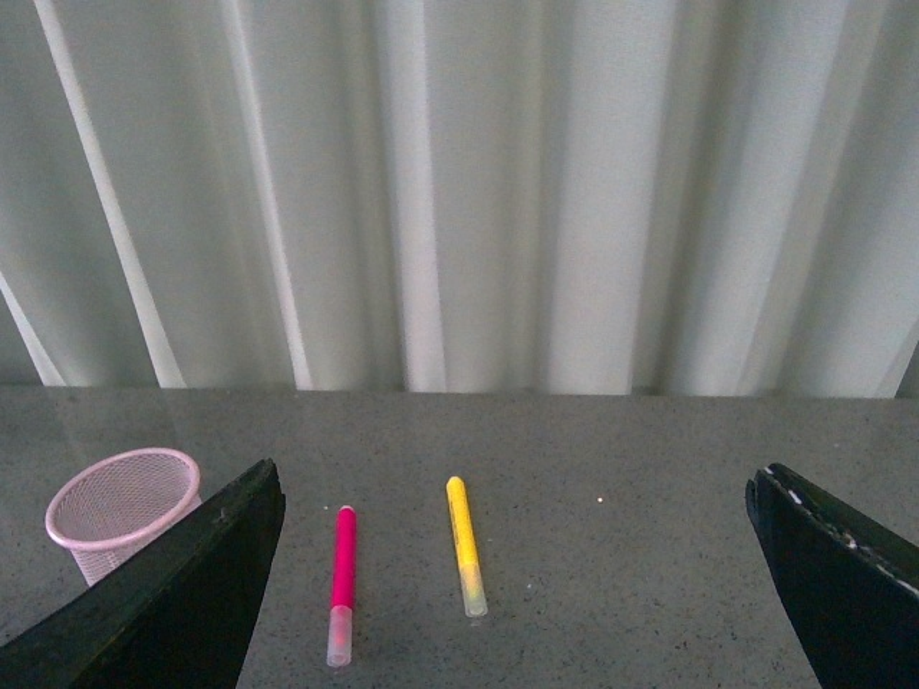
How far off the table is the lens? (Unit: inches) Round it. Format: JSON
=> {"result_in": 14}
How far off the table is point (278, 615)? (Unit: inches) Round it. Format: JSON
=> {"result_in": 0}
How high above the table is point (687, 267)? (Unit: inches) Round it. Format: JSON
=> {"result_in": 5}
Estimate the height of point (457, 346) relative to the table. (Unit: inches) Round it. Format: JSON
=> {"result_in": 2}
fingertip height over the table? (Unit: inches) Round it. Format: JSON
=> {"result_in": 11}
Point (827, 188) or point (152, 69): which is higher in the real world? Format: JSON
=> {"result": "point (152, 69)"}
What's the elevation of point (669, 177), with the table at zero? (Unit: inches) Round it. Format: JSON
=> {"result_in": 9}
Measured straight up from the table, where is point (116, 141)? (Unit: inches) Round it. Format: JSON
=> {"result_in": 11}
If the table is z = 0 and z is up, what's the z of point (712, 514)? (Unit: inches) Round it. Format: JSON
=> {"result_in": 0}
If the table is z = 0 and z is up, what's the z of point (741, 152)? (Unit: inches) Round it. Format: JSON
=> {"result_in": 10}
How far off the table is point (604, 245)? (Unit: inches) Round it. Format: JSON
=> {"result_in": 7}
